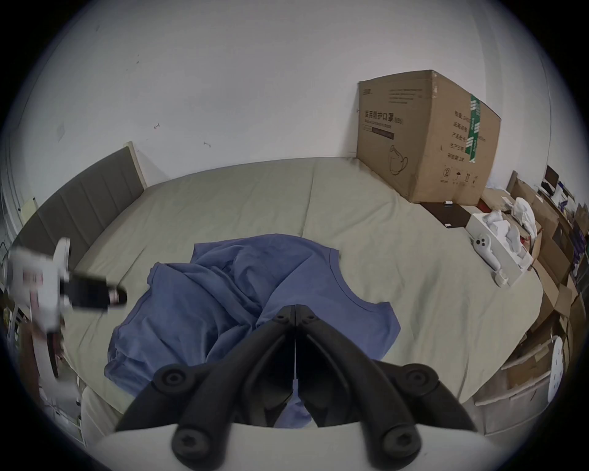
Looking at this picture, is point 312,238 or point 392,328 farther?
point 312,238

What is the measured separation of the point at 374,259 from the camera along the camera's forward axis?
0.35 metres

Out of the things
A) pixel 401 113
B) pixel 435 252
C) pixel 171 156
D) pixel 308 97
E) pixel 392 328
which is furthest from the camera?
pixel 171 156

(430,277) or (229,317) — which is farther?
(430,277)

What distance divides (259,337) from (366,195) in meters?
0.61

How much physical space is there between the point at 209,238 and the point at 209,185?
43.2 cm

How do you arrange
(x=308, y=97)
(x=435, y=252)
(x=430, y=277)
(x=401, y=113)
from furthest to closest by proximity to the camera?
(x=308, y=97) > (x=401, y=113) > (x=435, y=252) > (x=430, y=277)

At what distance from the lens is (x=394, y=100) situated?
0.49 meters

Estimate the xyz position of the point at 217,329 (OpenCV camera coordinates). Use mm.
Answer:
(-124, 150, 238)

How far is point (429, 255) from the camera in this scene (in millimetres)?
347

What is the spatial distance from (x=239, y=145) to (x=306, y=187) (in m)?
0.59

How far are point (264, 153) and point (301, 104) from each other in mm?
367

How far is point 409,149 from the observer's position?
49.9 cm

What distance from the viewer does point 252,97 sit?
74.6 cm

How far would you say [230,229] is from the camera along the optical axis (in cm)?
46.3

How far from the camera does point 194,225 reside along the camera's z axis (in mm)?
490

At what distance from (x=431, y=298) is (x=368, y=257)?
0.17 meters

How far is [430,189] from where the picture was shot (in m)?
0.52

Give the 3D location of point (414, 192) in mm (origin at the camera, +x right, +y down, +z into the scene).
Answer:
(441, -161, 530)

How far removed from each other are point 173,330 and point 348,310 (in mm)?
308

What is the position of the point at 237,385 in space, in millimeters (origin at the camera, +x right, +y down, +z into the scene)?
(-19, 51, 43)

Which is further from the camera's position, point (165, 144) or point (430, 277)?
point (165, 144)

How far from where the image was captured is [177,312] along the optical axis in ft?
0.84
